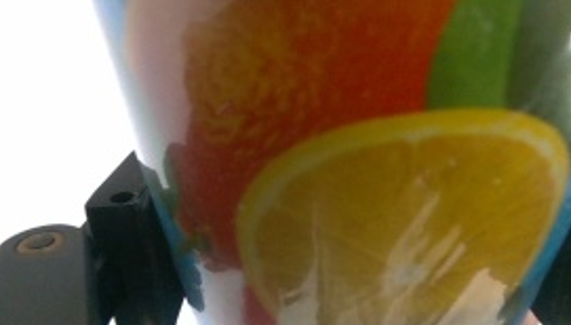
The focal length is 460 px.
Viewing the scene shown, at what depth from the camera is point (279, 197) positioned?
0.195ft

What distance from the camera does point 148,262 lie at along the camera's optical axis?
0.083 meters

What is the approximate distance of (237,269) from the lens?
2.73 inches

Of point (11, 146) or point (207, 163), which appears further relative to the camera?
point (11, 146)

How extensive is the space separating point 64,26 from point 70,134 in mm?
102

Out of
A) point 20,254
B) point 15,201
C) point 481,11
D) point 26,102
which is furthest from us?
point 26,102

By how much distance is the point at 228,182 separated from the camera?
0.061 m

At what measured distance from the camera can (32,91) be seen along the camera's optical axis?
0.914 feet

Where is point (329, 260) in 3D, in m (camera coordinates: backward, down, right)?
(-0.063, 0.014, 0.006)

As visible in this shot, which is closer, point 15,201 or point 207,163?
point 207,163

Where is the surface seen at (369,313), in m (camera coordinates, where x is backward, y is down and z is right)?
(-0.067, 0.023, 0.013)

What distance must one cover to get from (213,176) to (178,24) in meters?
0.019

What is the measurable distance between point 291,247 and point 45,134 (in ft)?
0.806

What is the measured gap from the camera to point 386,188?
0.184 feet

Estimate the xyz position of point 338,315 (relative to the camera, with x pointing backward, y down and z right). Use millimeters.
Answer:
(-68, 23, 8)

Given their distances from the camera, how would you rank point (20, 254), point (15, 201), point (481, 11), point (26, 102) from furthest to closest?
point (26, 102)
point (15, 201)
point (20, 254)
point (481, 11)

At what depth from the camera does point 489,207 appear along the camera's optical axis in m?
0.059

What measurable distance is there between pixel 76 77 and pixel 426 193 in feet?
1.020

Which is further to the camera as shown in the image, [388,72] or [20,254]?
[20,254]

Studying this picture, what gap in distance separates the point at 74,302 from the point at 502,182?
6.1 cm

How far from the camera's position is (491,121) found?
5.2 centimetres

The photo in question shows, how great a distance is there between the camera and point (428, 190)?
5.6cm

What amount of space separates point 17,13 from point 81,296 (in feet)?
0.993
